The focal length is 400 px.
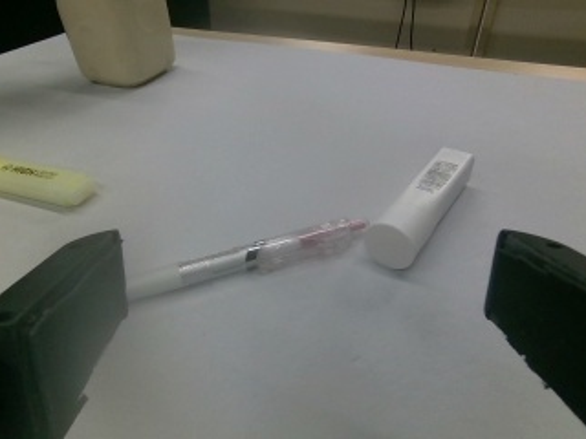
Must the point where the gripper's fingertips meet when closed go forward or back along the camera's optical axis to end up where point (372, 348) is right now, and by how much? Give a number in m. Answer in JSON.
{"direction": "forward", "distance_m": 0.045}

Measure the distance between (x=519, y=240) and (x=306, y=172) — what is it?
176 millimetres

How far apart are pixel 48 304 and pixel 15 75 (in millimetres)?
491

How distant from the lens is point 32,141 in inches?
11.84

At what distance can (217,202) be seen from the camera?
0.234 m

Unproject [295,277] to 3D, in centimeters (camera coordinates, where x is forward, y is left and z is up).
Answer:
(18.7, -0.1, -2.7)

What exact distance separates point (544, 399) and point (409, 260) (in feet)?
0.225

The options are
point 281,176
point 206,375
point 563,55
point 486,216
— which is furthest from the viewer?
point 563,55

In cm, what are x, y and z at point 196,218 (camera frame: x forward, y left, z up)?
(22.2, 5.5, 0.1)

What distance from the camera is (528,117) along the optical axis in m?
0.304

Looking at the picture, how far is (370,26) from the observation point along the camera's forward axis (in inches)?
57.02

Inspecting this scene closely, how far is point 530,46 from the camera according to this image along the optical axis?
4.361ft

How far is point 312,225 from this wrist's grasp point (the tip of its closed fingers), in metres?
0.103

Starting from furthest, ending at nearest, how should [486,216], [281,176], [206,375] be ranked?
[281,176]
[486,216]
[206,375]

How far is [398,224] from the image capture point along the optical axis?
179mm

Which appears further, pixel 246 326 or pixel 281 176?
pixel 281 176

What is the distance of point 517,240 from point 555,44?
1546 millimetres

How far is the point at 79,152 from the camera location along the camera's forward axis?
0.934 ft

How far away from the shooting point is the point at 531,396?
143 mm

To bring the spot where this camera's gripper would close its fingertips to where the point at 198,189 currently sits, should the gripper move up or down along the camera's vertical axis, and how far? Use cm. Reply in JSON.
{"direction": "up", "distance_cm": 2.7}

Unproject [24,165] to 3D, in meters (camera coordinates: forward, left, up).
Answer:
(0.244, 0.173, 0.035)

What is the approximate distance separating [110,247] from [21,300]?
23 millimetres

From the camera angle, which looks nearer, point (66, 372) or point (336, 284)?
point (66, 372)

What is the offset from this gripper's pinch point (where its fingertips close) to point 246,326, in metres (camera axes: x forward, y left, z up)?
(0.054, 0.021, -0.037)

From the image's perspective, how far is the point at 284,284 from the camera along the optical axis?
7.25 inches

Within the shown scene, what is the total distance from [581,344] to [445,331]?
0.094m

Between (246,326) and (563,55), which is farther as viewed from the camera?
(563,55)
